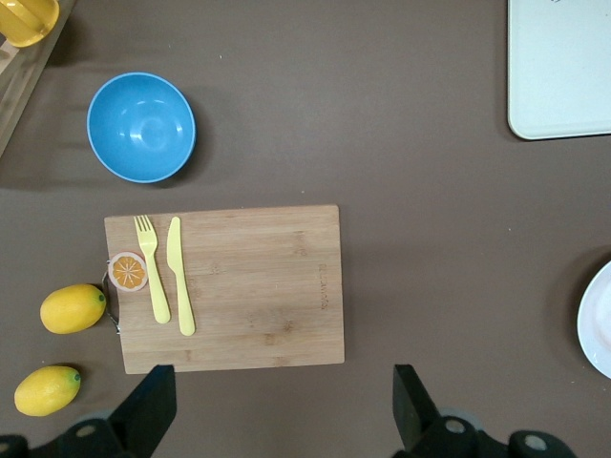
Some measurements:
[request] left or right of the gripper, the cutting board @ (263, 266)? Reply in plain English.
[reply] Measured against the claw, the cutting board @ (263, 266) lies left.
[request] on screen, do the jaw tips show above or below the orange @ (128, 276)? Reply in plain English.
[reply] The jaw tips appear below the orange @ (128, 276) in the picture.
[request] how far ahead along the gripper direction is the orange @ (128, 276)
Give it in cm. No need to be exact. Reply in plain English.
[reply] The fingertips would draw even with the orange @ (128, 276) after a forward move of 36 cm.
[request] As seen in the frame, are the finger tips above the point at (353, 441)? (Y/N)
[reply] Y.
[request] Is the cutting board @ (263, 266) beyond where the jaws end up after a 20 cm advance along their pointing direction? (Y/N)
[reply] Y.
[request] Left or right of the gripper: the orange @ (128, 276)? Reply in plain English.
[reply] To bring the tool in line with the orange @ (128, 276), nudge it left.
